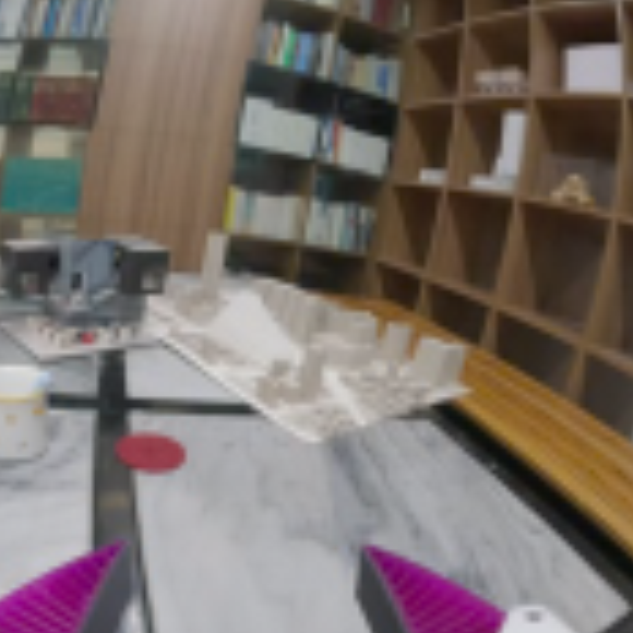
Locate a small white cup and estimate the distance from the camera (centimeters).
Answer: (8,406), 43.3 centimetres
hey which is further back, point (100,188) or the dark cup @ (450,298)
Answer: Not visible.
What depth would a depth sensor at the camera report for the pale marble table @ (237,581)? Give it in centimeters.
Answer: 38.4
